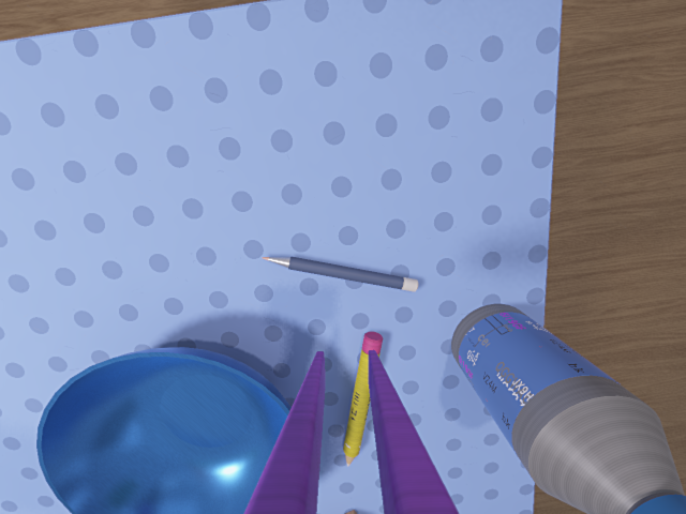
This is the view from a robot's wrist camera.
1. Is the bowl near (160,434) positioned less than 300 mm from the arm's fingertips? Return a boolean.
true
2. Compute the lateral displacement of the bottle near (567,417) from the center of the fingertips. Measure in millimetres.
right 103 mm
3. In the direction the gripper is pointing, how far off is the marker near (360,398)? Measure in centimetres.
approximately 10 cm
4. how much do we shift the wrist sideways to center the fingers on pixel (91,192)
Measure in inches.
left 7 in
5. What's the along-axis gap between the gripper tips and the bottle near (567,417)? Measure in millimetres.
approximately 18 mm
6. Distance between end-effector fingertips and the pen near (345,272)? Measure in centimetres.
approximately 11 cm
